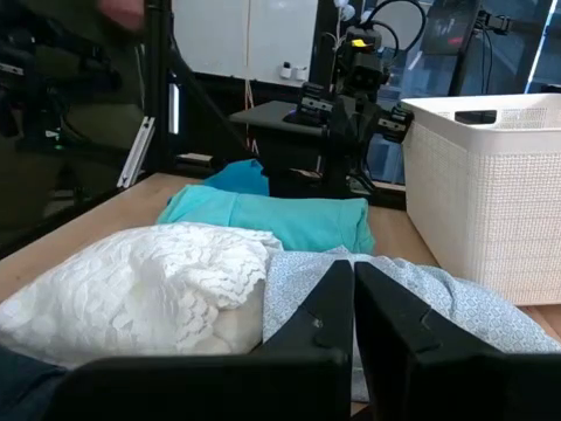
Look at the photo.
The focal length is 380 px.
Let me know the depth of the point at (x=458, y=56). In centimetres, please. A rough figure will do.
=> around 119 cm
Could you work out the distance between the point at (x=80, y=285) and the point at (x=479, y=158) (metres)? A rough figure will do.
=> around 0.38 m
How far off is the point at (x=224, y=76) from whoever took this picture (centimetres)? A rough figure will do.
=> around 397 cm
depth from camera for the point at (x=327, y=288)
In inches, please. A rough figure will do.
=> around 3 in
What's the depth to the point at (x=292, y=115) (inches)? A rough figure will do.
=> around 27 in
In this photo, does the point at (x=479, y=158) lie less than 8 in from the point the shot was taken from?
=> nope
